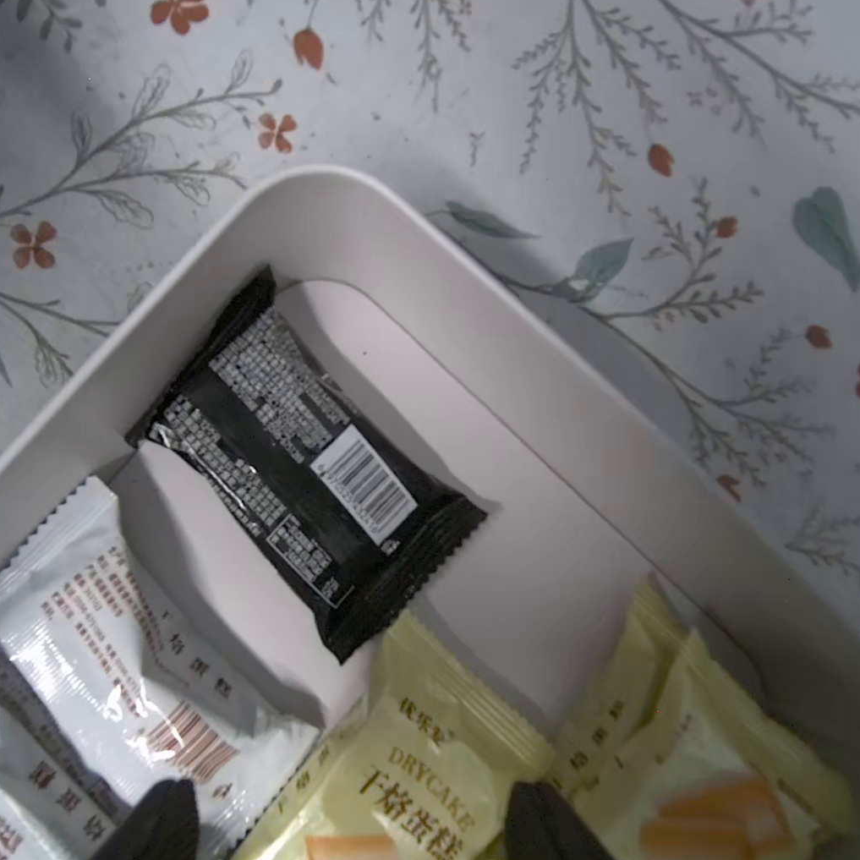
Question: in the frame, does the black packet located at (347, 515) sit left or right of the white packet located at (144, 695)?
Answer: right

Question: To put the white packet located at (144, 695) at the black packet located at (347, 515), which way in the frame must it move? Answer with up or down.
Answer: up

